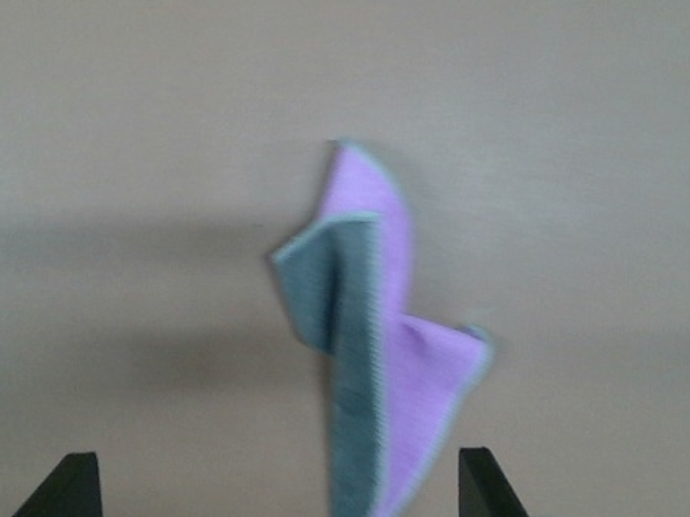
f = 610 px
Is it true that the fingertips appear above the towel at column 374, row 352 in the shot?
No.
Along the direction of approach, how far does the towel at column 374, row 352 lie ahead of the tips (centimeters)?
Approx. 19.3 centimeters.
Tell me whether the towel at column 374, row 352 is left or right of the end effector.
Right, I think.
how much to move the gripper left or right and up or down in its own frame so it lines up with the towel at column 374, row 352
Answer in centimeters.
Move 4.3 centimeters right and 3.1 centimeters down.
